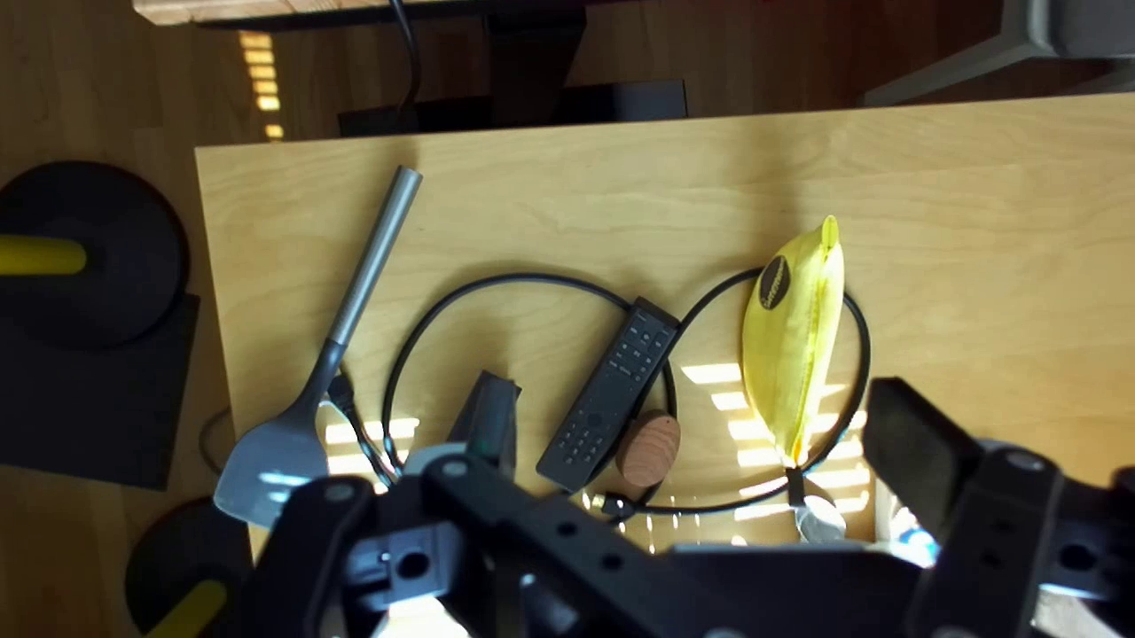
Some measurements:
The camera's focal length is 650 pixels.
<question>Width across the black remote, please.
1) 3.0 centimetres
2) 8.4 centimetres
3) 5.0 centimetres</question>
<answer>3</answer>
